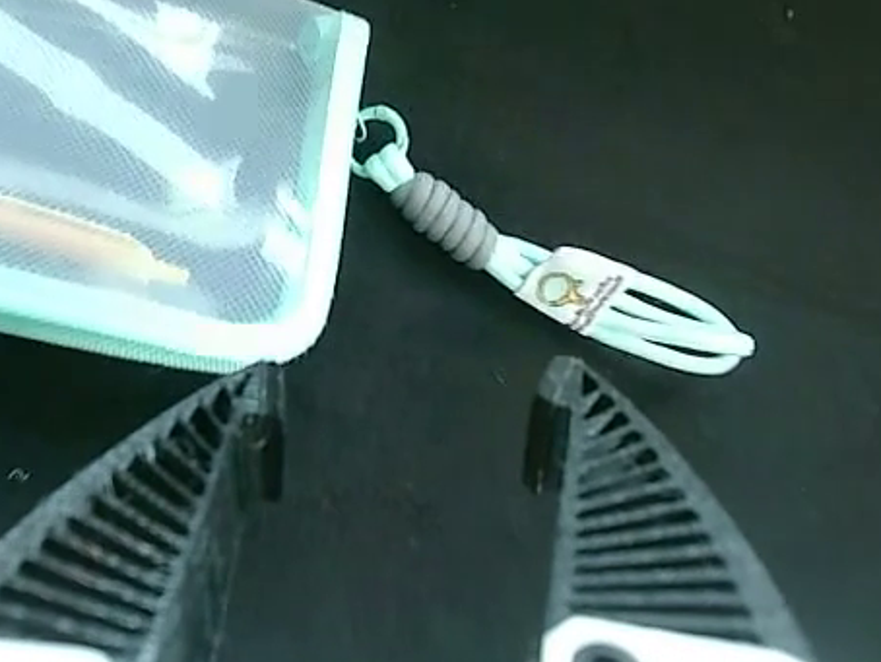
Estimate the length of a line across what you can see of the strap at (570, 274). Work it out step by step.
Actual size ≈ 14.0 cm
Edges: (373, 155), (730, 371)
Apparent size = √((730 - 373)² + (371 - 155)²) = 417 px
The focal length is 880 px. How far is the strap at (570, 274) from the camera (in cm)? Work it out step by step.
Distance from the camera = focal length · actual size / apparent size = 880 · 14.0 / 417 = 29.5 cm
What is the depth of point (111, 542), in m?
0.10
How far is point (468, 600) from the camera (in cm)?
25.3
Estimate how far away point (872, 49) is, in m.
0.39
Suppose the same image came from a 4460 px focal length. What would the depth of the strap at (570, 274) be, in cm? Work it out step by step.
Distance from the camera = focal length · actual size / apparent size = 4460 · 14.0 / 417 = 149.7 cm
